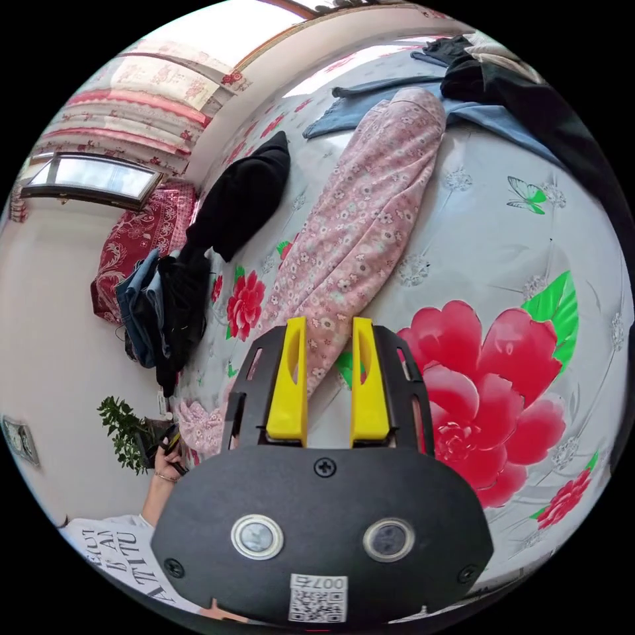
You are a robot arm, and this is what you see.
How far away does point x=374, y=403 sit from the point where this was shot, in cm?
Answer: It's about 6.8cm away.
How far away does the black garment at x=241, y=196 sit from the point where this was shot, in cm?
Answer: It's about 25.3cm away.
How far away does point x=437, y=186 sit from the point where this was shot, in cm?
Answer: It's about 12.5cm away.
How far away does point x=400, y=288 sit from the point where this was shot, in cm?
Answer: It's about 14.7cm away.
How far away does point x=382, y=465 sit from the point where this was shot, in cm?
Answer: It's about 4.3cm away.
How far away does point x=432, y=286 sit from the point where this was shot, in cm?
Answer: It's about 12.9cm away.
